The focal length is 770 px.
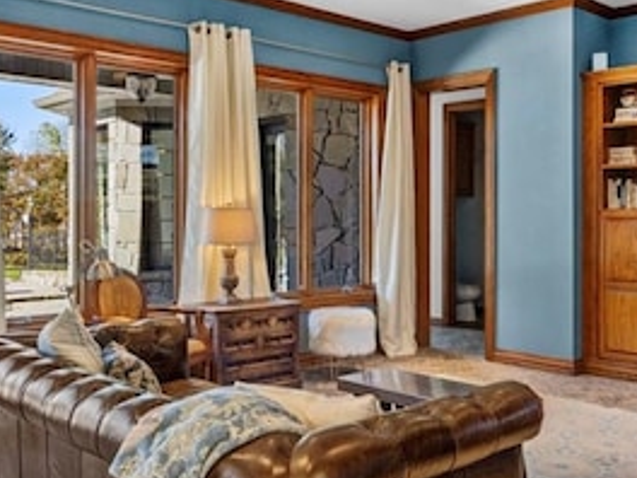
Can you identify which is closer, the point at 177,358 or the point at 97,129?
the point at 177,358

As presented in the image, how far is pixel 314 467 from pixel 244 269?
4100 millimetres

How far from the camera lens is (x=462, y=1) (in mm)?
6084

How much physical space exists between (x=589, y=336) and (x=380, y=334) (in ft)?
6.24

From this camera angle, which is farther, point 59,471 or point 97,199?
point 97,199

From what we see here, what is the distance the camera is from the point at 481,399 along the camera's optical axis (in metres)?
2.34

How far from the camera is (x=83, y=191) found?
541cm

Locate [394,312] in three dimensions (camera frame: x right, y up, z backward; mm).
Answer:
(705, -658, -6916)

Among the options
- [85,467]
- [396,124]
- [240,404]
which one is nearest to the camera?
[240,404]

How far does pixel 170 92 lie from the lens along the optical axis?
19.5 ft

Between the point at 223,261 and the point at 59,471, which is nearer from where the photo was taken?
the point at 59,471

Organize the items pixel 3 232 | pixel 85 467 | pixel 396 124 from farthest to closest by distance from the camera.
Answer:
pixel 396 124 > pixel 3 232 > pixel 85 467

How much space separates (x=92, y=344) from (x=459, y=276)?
6.25 m

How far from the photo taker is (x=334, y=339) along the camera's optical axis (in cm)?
639

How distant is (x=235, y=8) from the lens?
6.04 metres

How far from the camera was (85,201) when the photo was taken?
17.8 ft

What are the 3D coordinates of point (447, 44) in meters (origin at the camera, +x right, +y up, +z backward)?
(1.19, 1.77, -6.88)

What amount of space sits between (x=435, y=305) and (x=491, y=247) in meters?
2.29

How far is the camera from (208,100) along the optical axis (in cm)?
572

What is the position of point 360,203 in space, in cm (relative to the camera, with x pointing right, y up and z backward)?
(41, 33, -716)

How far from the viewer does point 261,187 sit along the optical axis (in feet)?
20.5

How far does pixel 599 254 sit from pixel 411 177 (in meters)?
1.88

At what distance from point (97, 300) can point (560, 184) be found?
140 inches
